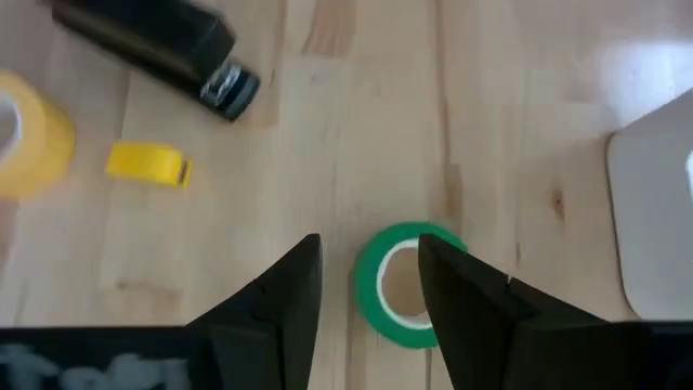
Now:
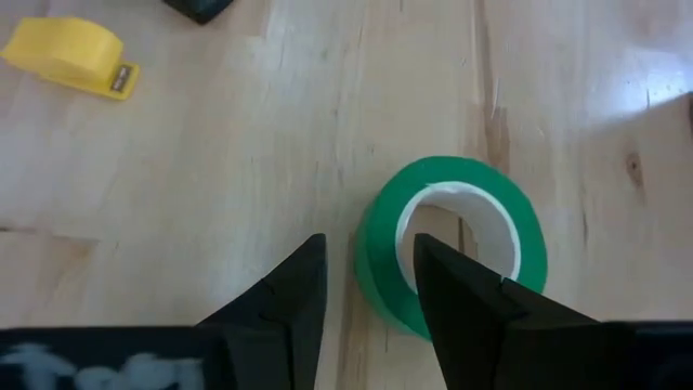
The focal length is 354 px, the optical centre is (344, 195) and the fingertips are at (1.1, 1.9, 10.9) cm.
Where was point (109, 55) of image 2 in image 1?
[175, 166]
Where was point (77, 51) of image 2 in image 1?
[155, 168]
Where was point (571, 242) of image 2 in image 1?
[507, 267]
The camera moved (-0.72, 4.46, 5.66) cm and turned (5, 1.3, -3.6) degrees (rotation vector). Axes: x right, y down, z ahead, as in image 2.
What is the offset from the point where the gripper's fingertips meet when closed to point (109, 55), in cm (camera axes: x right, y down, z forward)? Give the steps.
Same point in image 1: (175, 166)
Lens distortion: small
With the camera's turn undone = (175, 166) rotated by (-5, -1.3, 3.6) degrees = (167, 186)
Shift in y = 186 − 55 = 131 px
Pixels from centre = 186 − 195 = -9 px
Depth = (focal length × move down − pixels from centre × move ahead) / shift = (354 × 4.46 − (-9) × 5.66) / 131 = (1578.84 − (-50.94)) / 131 = 1629.78 / 131 = 12.4 cm
Right of the camera = (x − centre x) × depth / focal length = (109 − 344) × 12.4 / 354 = -8.2 cm
Down from the camera = (y − centre y) × depth / focal length = (55 − 195) × 12.4 / 354 = -4.9 cm
Offset = (right, down, depth) − fingertips = (-8.2, -4.9, 12.4) − (1.1, 1.9, 10.9) = (-9.3, -6.8, 1.5) cm
Between the fingers? no
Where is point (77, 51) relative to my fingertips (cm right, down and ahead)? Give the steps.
Same point in image 1: (155, 168)
Lens distortion: small
With the camera's turn undone = (155, 168) rotated by (-5, -1.3, 3.6) degrees = (147, 187)
Shift in y = 187 − 51 = 136 px
Pixels from centre = 187 − 195 = -8 px
Depth = (focal length × move down − pixels from centre × move ahead) / shift = (354 × 4.46 − (-8) × 5.66) / 136 = (1578.84 − (-45.28)) / 136 = 1624.12 / 136 = 11.9 cm
Right of the camera = (x − centre x) × depth / focal length = (77 − 344) × 11.9 / 354 = -9.0 cm
Down from the camera = (y − centre y) × depth / focal length = (51 − 195) × 11.9 / 354 = -4.8 cm
Offset = (right, down, depth) − fingertips = (-9.0, -4.8, 11.9) − (1.1, 1.9, 10.9) = (-10.1, -6.7, 1.0) cm
Between the fingers? no
